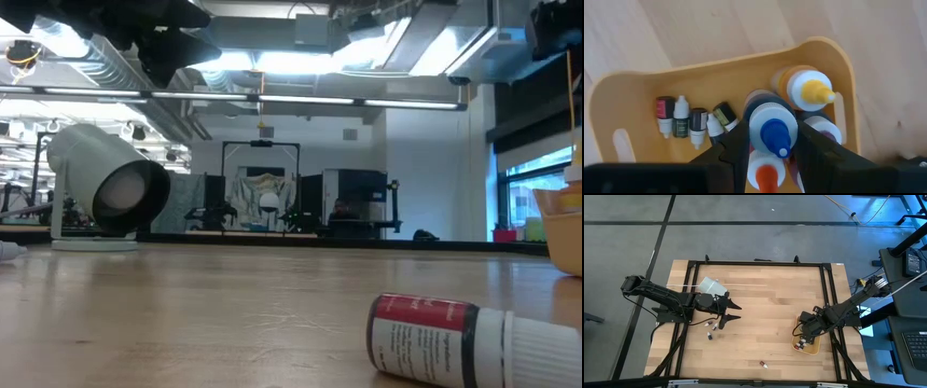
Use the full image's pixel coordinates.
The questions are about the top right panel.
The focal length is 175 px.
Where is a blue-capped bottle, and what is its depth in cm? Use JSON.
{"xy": [768, 128], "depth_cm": 8.4}
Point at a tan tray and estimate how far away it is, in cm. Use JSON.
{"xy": [632, 96], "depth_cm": 15.9}
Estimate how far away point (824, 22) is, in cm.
19.1
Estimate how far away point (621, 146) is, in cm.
20.5
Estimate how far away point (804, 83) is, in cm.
12.6
